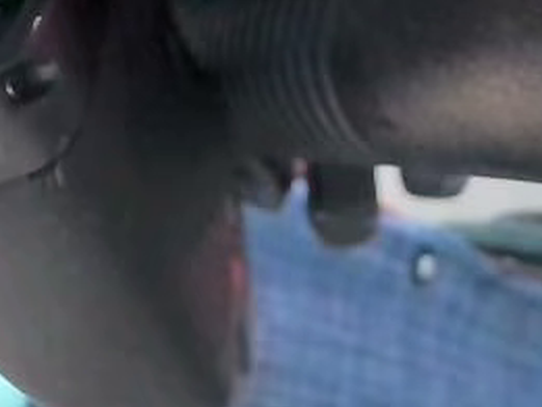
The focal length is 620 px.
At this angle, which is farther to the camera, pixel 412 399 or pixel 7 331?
pixel 412 399

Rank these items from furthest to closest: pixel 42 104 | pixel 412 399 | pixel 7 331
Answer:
pixel 412 399, pixel 7 331, pixel 42 104

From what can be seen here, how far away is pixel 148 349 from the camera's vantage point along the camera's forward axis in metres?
0.08

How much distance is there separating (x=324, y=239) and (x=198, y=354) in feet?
0.24

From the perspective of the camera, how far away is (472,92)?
6.3 centimetres

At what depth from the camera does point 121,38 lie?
0.07m

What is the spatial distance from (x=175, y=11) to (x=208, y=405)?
0.06 m

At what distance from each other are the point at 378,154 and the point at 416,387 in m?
0.27

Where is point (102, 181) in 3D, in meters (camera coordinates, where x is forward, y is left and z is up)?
(0.066, 0.018, 0.002)

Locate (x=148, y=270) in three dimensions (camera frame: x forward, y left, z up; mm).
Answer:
(77, 15, -8)

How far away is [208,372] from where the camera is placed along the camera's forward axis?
0.09 metres

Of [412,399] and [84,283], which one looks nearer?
[84,283]

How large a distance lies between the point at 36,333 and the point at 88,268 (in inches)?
0.55

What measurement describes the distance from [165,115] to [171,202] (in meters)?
0.01

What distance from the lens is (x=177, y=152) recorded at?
7.5 centimetres

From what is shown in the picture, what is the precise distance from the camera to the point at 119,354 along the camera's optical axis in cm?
8.4

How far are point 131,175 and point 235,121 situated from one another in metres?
0.02

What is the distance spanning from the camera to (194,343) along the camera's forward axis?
8.7 centimetres

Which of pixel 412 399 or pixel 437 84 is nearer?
pixel 437 84

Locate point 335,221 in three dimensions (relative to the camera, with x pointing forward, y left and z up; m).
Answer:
(0.153, -0.016, -0.004)

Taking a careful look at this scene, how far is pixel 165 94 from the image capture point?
7.2 cm

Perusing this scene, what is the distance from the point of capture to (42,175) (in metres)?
0.06

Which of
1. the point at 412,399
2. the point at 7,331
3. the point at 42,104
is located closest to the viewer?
the point at 42,104
